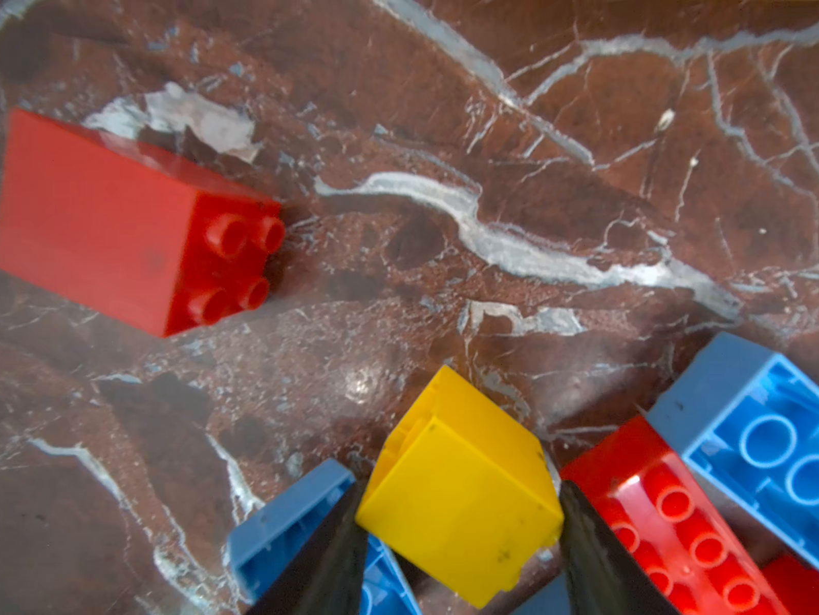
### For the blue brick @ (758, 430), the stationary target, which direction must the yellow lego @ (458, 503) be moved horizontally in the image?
right

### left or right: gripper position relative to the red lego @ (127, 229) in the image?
right

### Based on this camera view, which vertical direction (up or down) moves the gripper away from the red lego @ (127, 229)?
down

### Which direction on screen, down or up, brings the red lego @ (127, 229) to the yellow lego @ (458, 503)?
down

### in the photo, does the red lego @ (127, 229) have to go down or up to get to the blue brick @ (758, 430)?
down

